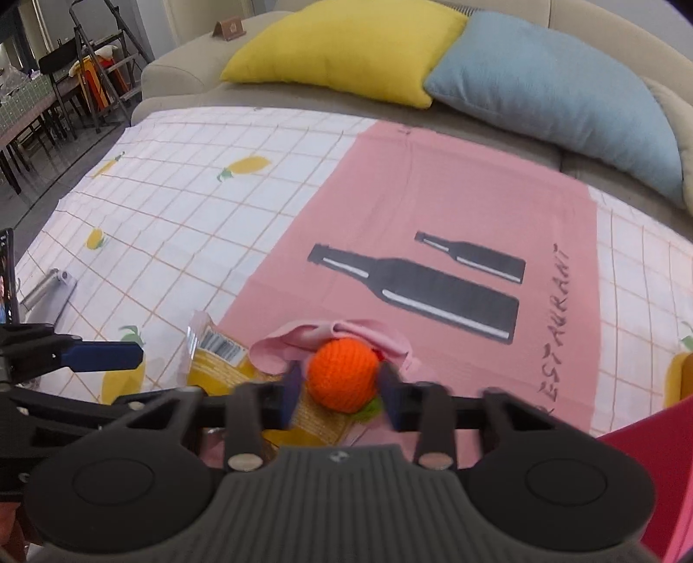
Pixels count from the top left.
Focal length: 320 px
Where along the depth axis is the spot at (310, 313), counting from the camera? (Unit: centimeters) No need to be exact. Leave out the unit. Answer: 24
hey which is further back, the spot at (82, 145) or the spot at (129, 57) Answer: spot at (82, 145)
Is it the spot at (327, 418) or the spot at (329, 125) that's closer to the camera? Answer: spot at (327, 418)
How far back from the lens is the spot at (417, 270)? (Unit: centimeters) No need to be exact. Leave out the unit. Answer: 26
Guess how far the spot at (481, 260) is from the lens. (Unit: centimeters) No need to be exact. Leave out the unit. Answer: 26
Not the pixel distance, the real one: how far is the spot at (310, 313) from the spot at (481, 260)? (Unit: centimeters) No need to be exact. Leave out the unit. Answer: 15
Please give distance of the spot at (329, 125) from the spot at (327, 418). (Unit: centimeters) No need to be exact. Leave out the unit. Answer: 37
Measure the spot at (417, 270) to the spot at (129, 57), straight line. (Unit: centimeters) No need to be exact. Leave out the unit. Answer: 242
